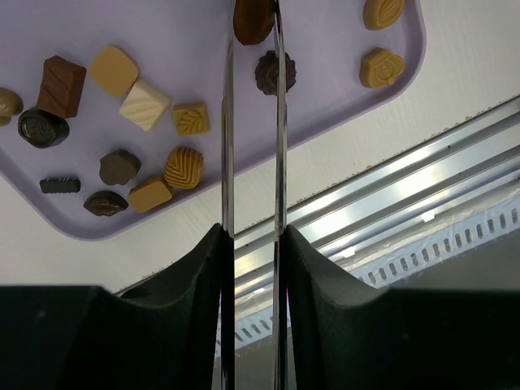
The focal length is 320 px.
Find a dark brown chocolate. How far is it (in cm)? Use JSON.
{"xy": [63, 76], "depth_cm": 20.0}
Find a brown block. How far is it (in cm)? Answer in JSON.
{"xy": [154, 192], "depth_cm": 24.1}
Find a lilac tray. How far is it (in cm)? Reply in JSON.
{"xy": [174, 38], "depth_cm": 20.7}
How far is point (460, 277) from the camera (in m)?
0.329
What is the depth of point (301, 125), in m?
0.242
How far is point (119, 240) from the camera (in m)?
0.279
